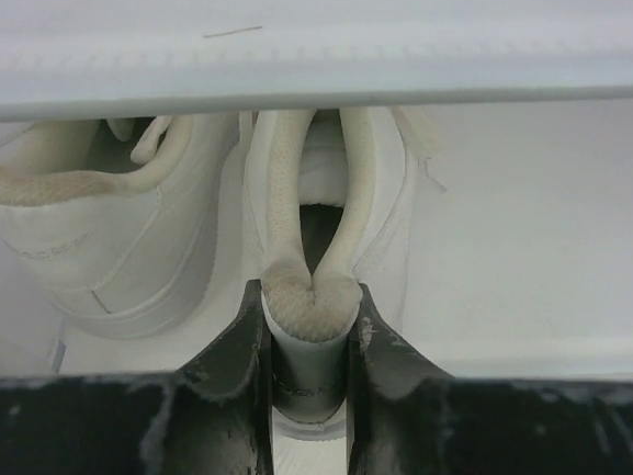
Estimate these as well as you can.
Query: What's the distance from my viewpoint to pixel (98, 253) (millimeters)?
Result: 148
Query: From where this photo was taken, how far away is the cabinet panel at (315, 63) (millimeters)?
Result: 71
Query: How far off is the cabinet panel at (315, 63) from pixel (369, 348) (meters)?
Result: 0.057
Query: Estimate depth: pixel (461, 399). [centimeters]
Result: 3.9
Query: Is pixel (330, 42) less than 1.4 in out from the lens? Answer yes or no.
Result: no
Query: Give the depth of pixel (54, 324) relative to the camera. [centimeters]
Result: 20.5
